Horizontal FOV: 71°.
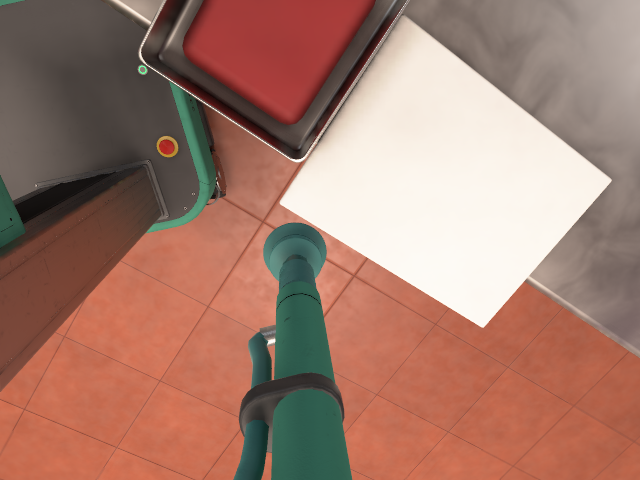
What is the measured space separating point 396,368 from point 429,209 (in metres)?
1.22

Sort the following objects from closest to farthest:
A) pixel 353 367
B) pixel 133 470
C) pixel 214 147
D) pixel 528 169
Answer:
pixel 528 169, pixel 214 147, pixel 353 367, pixel 133 470

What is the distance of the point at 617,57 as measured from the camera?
1.400ft

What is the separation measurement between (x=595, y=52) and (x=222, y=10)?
0.35m

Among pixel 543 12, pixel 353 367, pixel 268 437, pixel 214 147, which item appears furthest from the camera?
pixel 353 367

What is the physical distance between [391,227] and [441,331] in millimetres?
1160

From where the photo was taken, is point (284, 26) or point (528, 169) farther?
point (528, 169)

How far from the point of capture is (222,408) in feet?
5.19

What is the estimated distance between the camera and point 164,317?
1.44 metres

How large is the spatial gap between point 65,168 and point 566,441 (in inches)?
76.76

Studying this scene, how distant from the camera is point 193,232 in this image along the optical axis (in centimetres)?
134.8

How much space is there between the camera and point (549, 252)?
1.624ft

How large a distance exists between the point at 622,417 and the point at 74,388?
201.8 cm

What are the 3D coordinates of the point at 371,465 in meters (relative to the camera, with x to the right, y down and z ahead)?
(0.199, 0.871, 1.719)

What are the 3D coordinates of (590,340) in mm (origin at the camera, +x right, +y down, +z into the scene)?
(959, 356, 1577)

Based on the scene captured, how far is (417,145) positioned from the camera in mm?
438

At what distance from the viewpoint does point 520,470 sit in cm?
177.7

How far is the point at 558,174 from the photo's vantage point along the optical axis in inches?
18.02

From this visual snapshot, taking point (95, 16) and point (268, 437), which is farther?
point (95, 16)

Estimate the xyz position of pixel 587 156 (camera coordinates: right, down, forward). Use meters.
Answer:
(0.276, -0.086, 0.459)

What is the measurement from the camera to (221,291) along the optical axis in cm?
142.2

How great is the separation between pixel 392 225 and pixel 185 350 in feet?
3.98

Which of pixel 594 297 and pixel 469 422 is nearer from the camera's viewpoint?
pixel 594 297
